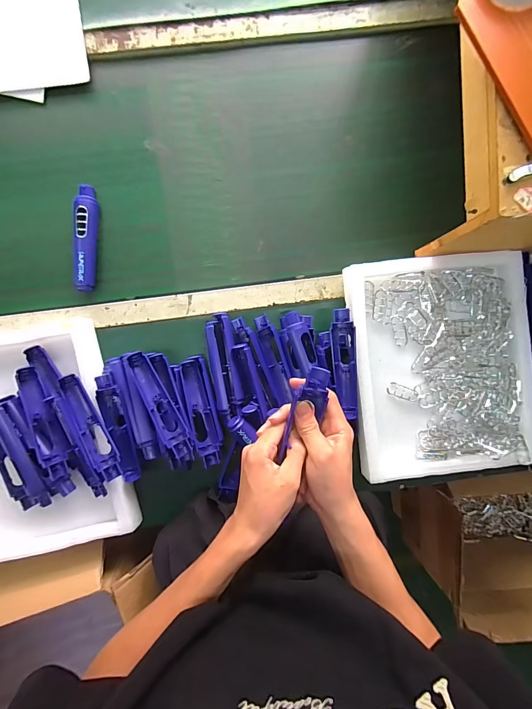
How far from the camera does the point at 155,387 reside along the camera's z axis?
21.29 inches

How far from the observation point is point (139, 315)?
1.888 ft

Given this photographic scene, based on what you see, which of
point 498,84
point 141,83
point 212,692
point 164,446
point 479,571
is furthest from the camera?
point 479,571

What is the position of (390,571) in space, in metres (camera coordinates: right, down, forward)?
(0.125, 0.218, 0.345)

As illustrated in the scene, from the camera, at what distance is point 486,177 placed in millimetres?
407

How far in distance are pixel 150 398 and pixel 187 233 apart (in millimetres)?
290

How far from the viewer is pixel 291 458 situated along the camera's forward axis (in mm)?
356

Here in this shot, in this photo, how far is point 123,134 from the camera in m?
0.570

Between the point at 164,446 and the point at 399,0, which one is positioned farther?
the point at 399,0

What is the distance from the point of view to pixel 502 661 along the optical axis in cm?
29.8

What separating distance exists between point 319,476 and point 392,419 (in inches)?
11.00

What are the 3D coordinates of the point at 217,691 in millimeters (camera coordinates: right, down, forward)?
(-37, 256, 260)

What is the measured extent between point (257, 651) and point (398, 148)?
72.8cm

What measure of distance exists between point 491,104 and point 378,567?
1.730 ft

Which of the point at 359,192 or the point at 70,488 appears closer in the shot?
the point at 70,488

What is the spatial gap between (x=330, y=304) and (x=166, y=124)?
41.9 centimetres

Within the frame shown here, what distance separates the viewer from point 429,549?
89.8 centimetres

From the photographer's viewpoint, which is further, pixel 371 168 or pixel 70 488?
pixel 371 168

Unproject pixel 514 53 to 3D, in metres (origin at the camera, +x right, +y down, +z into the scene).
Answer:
(0.279, -0.338, 0.381)

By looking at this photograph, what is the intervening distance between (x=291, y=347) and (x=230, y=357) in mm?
102

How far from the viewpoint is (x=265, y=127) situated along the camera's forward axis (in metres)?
0.574

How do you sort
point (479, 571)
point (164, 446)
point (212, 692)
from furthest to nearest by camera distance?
point (479, 571), point (164, 446), point (212, 692)

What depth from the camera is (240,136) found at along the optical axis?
0.572m
